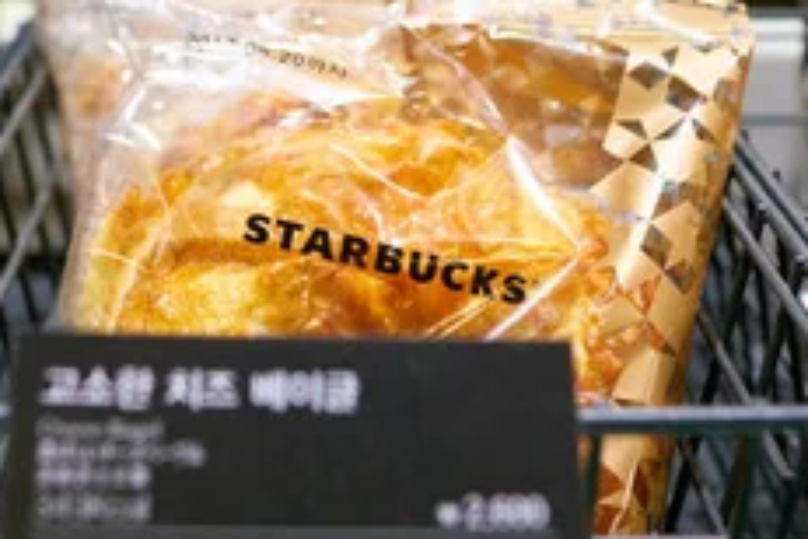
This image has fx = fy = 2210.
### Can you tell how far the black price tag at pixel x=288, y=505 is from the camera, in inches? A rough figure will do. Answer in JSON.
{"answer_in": 16}

